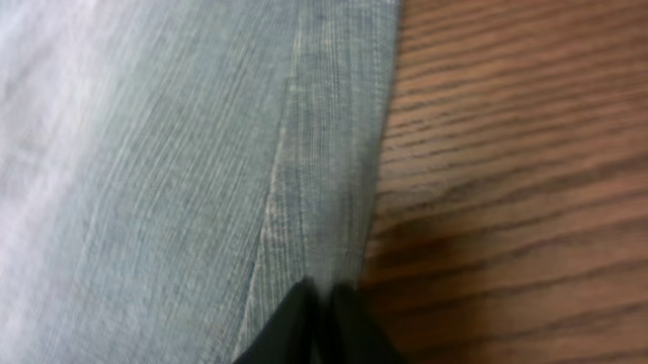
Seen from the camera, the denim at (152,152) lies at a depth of 4.6 inches.
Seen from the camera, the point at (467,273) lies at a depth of 3.8 inches.
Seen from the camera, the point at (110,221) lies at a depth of 4.6 inches.
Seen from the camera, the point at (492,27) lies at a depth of 4.1 inches.
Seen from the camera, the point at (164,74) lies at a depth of 4.8 inches.
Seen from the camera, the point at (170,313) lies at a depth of 4.3 inches.
